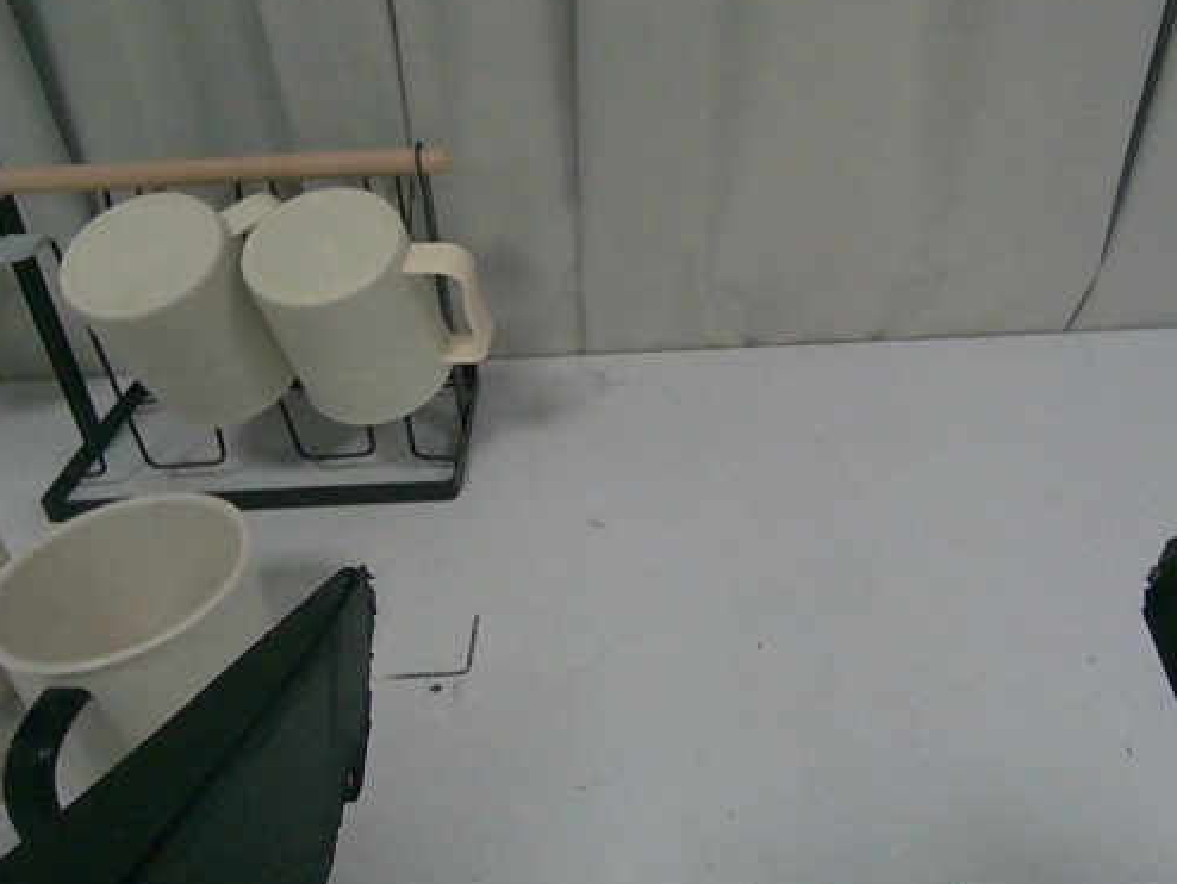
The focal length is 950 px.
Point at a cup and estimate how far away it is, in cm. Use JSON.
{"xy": [339, 277], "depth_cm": 42.0}
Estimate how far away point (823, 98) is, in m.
0.54
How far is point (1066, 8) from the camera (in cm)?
50.4
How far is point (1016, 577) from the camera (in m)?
0.46
